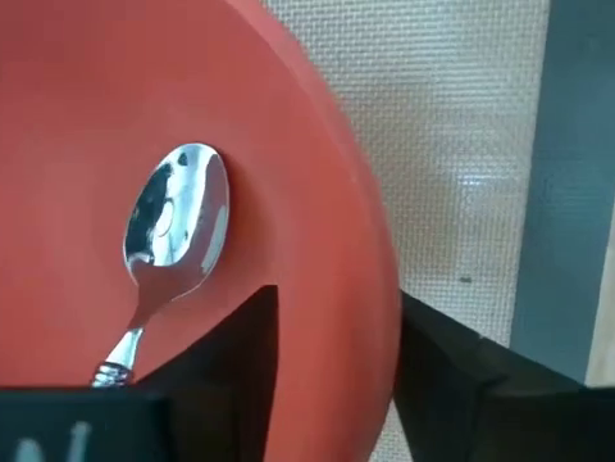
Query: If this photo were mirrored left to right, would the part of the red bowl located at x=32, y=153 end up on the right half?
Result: yes
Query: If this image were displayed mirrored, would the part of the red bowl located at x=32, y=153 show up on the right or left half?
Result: right
